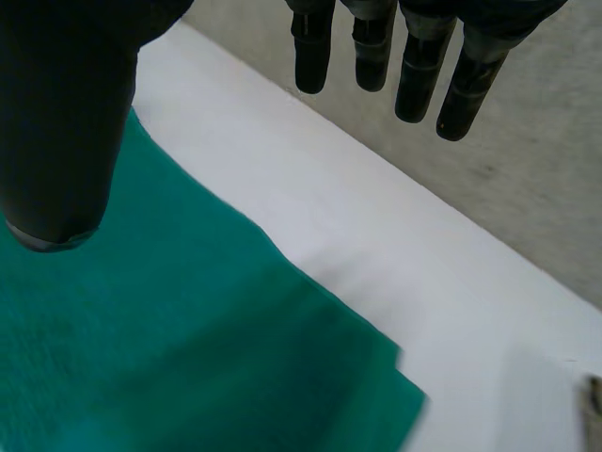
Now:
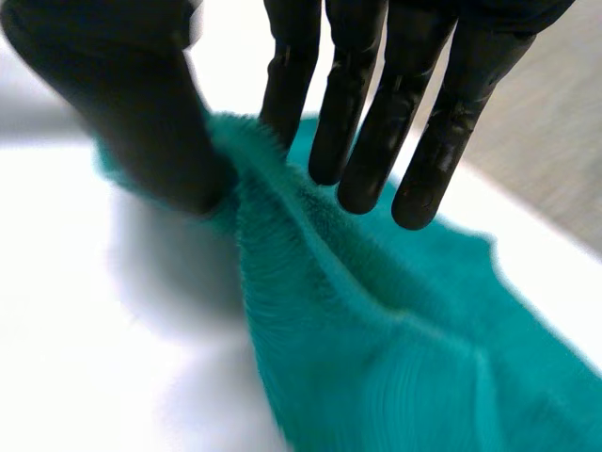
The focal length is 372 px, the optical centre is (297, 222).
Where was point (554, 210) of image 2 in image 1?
[369, 132]
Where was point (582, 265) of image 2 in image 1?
[383, 178]
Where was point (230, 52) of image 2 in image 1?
out of view
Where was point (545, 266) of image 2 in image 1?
[336, 179]
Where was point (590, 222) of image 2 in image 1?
[396, 140]
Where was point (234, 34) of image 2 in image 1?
out of view
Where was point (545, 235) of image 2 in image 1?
[354, 155]
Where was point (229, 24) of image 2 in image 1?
out of view
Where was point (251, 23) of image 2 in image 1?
out of view
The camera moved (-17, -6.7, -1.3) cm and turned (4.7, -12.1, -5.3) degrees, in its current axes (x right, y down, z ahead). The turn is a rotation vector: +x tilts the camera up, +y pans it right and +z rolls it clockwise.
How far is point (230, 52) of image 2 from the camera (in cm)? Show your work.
In image 1: out of view, so can't triangulate
Depth by eye ≈ 75.0 cm
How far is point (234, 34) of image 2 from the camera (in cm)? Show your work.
In image 1: out of view, so can't triangulate
Depth by eye ≈ 73.5 cm
